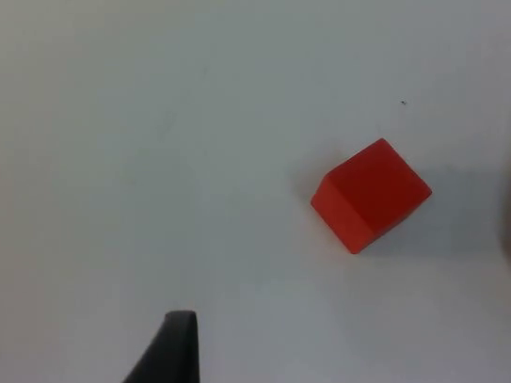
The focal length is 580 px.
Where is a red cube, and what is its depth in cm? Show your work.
Position in the image: (374, 190)
Opposite edges: (329, 225), (406, 163)
Apparent span = sqrt((406 - 329)**2 + (225 - 163)**2) = 99 px
True span ~ 6.4 cm
Depth = focal length * true span / apparent span = 580 * 6.4 / 99 = 37.5 cm
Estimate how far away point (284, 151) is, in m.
0.427
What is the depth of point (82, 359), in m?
0.360
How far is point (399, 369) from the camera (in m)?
0.365
